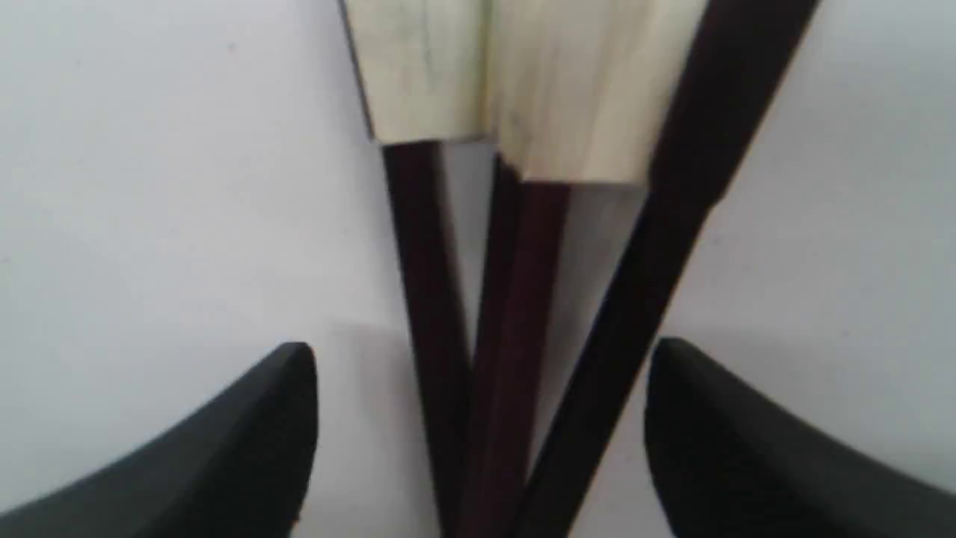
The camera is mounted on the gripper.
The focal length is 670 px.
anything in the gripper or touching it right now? Nothing clearly held
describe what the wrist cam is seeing Several long dark strips, a couple with pale cream panels at their upper ends, converge toward the bottom of the view over a whitish surface, with a blurry black gripper finger on each side.
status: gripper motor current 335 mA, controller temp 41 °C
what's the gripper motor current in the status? The gripper motor current is 335 mA.
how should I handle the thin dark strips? Grip them gently and avoid bending or twisting them, since they look slender.
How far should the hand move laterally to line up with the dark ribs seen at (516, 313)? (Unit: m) Right 0.006 meters
